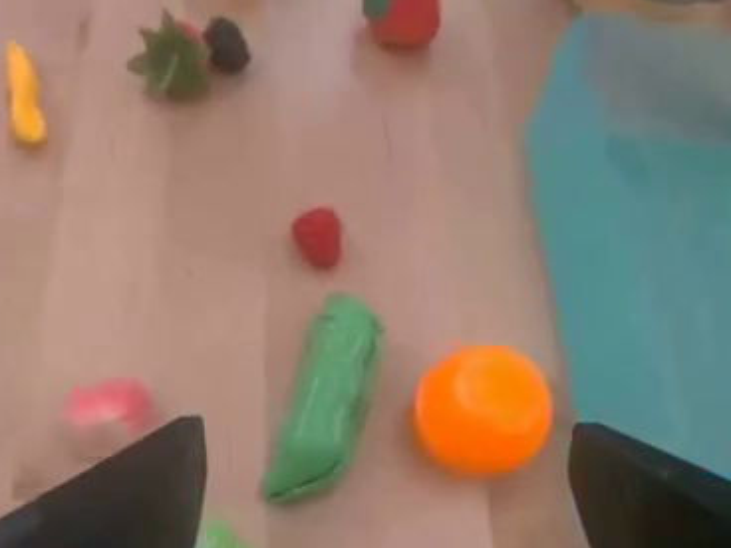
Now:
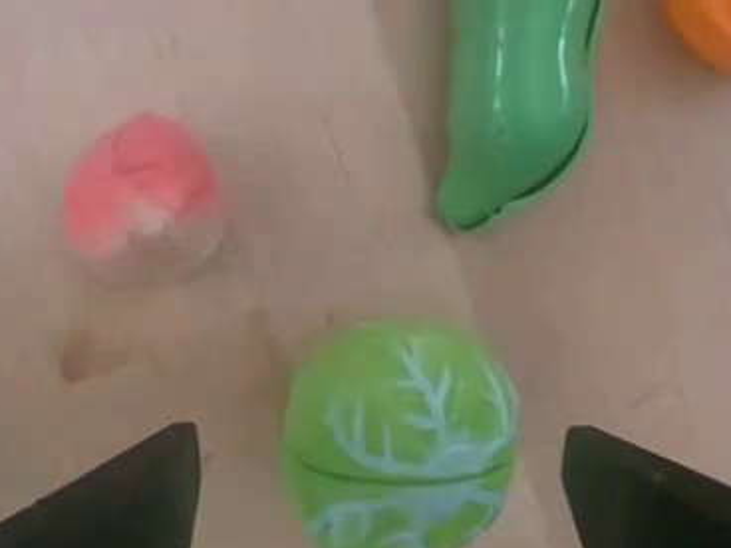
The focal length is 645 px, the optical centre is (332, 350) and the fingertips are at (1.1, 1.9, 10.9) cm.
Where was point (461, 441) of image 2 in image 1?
out of view
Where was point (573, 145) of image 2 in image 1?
[331, 465]
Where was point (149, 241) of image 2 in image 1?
[103, 424]
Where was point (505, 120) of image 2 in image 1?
[301, 438]
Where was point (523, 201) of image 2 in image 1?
[302, 489]
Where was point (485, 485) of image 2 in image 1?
out of view
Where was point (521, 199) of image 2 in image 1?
[300, 487]
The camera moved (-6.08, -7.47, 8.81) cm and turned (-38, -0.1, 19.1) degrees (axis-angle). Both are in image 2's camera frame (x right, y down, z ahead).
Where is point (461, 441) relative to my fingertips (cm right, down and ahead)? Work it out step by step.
Match in image 1: out of view, so can't triangulate
Depth ≈ 11.9 cm
Right of the camera = (x - centre x) · depth / focal length = (461 - 332) · 11.9 / 645 = 2.4 cm
Down from the camera = (y - centre y) · depth / focal length = (441 - 350) · 11.9 / 645 = 1.7 cm
Offset = (right, down, depth) - fingertips = (2.4, 1.7, 11.9) - (1.1, 1.9, 10.9) = (1.3, -0.2, 1.0) cm
Would the fingertips close on that exact spot? maybe
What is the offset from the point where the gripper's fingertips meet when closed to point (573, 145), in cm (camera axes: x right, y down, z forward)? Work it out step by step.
Match in image 1: (331, 465)
Lens distortion: small
Without the rotation = (331, 465) rotated by (38, 0.1, -19.1) degrees = (295, 11)
Shift in x = 295 - 573 = -278 px
Pixels from centre = 295 - 332 = -37 px
Depth = (focal length · move right - pixels from centre · move ahead) / shift = (645 · (-6.08) - (-37) · 8.81) / (-278) = (-3921.6 - (-325.97)) / (-278) = -3595.63 / (-278) = 12.9 cm
Right of the camera = (x - centre x) · depth / focal length = (573 - 332) · 12.9 / 645 = 4.8 cm
Down from the camera = (y - centre y) · depth / focal length = (145 - 350) · 12.9 / 645 = -4.1 cm
Offset = (right, down, depth) - fingertips = (4.8, -4.1, 12.9) - (1.1, 1.9, 10.9) = (3.7, -6.0, 2.0) cm
Would the fingertips close on that exact spot? no
